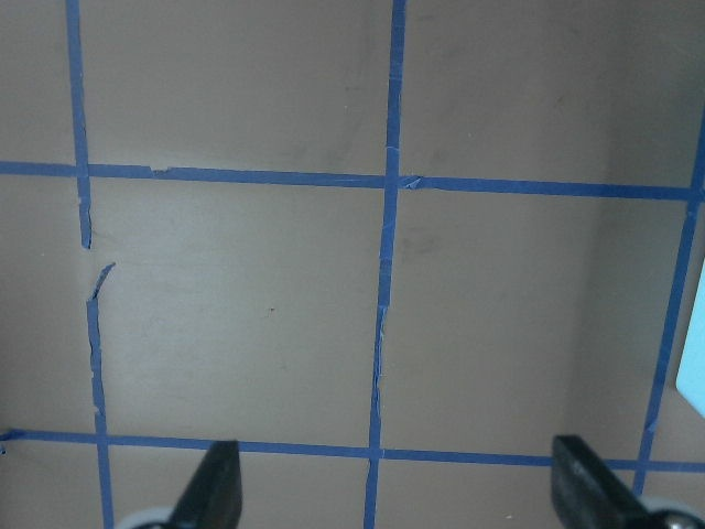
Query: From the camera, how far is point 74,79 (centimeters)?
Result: 39.1 cm.
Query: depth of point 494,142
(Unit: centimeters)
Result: 39.5 cm.
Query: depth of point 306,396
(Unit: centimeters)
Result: 44.8 cm.
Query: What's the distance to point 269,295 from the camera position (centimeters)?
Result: 42.8 cm.
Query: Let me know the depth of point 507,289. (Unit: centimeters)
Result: 42.2 cm.
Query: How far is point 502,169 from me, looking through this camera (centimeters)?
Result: 39.9 cm.
